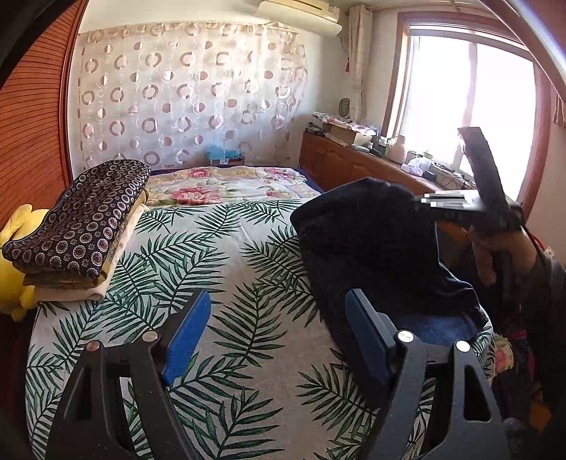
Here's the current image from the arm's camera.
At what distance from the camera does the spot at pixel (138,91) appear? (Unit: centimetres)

122 centimeters.

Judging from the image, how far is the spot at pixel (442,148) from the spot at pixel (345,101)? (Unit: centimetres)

113 centimeters.

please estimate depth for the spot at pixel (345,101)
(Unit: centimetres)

190 centimeters.

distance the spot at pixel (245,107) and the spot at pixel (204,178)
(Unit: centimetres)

100 centimeters.

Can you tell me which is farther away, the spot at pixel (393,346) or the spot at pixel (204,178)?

The spot at pixel (204,178).

